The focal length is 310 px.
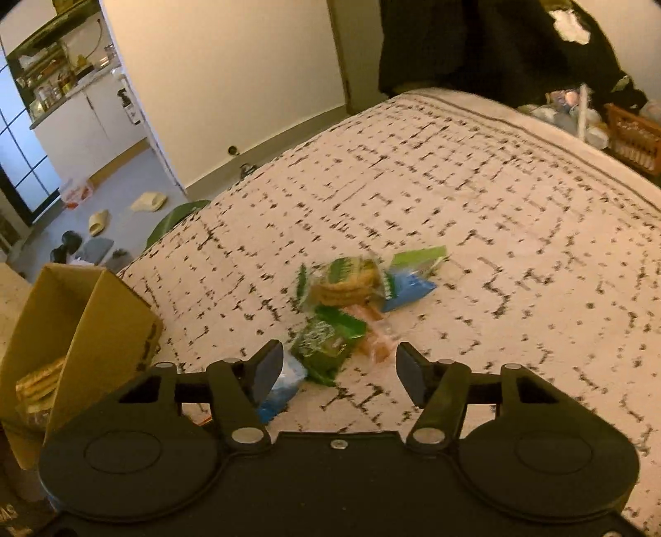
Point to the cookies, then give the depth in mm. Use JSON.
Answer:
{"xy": [345, 281], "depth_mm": 222}

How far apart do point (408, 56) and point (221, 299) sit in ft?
1.669

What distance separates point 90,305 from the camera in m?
0.181

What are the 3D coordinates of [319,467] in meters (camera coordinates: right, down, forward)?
(-0.004, 0.035, 0.048)

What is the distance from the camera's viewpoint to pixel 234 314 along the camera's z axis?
0.264 m

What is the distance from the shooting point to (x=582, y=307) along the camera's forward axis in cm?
19.0

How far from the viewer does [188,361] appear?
241 millimetres

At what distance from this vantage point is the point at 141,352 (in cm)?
23.4

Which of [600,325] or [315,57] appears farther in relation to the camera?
[315,57]

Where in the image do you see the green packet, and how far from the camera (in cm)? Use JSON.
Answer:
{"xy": [329, 343], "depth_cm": 20.2}

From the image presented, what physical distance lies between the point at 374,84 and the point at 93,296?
4.574 ft

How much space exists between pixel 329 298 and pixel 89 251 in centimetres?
156.8

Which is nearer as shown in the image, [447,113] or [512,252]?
[512,252]

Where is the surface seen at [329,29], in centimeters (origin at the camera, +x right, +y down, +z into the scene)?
(-4.4, -113.1, 111.5)

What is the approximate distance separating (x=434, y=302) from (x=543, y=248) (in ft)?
0.386

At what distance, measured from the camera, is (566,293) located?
20.2 cm

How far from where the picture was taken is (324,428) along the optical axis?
18.8 cm

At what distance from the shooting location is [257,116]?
1.204 meters

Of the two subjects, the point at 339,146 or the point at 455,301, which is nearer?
the point at 455,301

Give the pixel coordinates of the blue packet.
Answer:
[281,388]

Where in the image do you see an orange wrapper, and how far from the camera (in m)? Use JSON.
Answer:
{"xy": [372, 335], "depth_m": 0.204}
